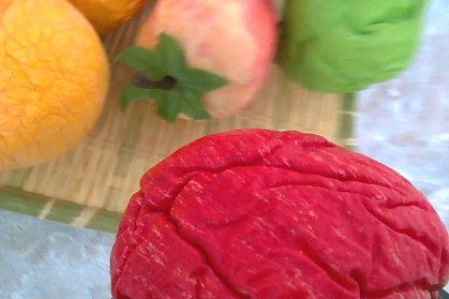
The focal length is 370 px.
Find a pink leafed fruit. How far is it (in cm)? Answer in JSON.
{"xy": [211, 38], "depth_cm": 12.4}
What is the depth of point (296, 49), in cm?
16.6
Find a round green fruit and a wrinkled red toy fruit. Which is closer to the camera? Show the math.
Round green fruit: at (351, 10), depth ≈ 14.9 cm
Wrinkled red toy fruit: at (281, 259), depth ≈ 6.4 cm
Depths: 6.4 < 14.9
Answer: wrinkled red toy fruit
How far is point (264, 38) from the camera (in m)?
0.141
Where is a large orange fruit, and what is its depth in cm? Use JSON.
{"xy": [33, 95], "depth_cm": 9.6}
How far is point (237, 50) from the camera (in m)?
0.130
